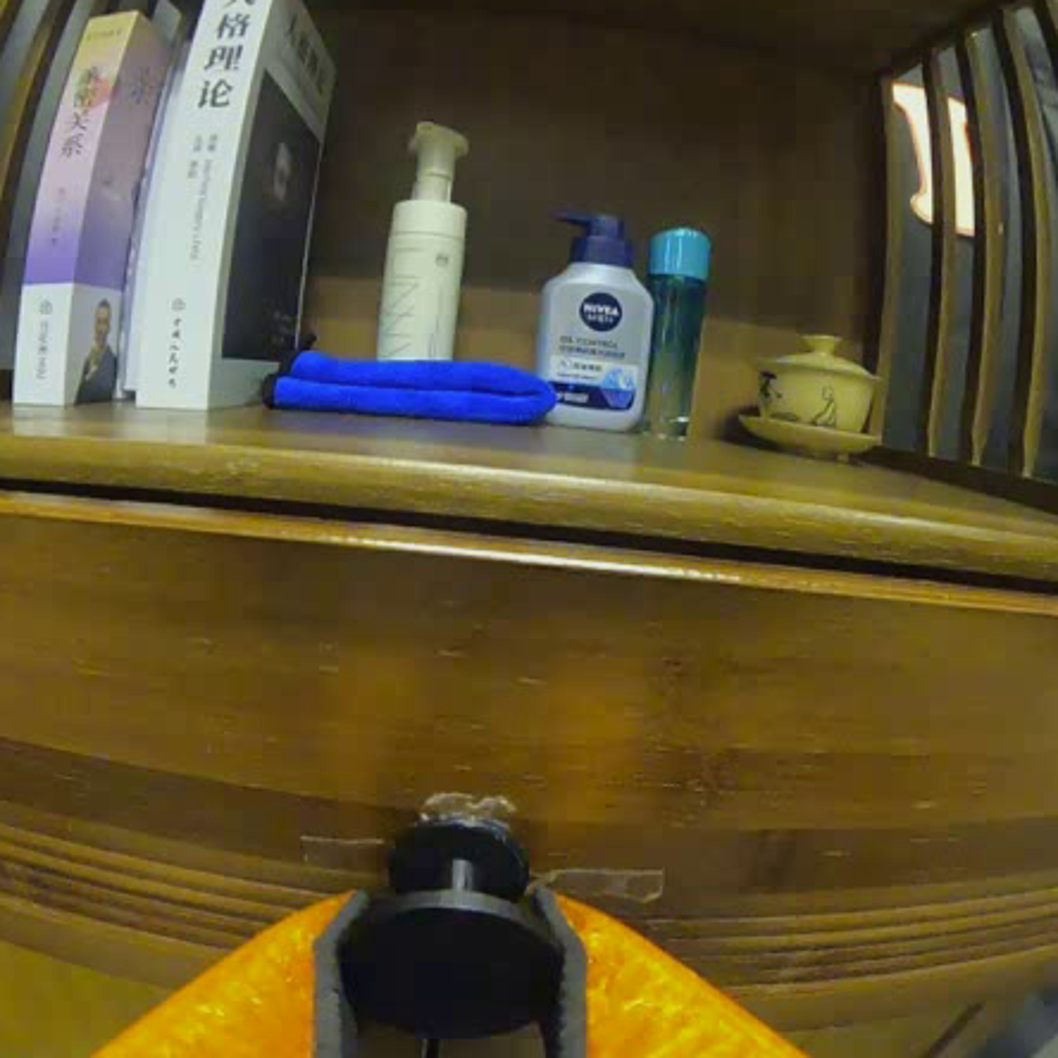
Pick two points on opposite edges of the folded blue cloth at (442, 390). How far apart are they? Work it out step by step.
True size ≈ 13.5 cm
Opposite edges: (276, 379), (554, 398)
Size in pixels = √((554 - 276)² + (398 - 379)²) = 279 px
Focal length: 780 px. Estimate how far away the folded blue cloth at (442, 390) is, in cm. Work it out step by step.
Distance = focal length · true size / size in pixels = 780 · 13.5 / 279 = 37.7 cm
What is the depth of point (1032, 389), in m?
0.31
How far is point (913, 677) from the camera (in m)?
0.14
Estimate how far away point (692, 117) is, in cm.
46.0
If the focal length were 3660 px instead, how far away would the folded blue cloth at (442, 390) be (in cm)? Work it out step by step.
Distance = focal length · true size / size in pixels = 3660 · 13.5 / 279 = 177.1 cm
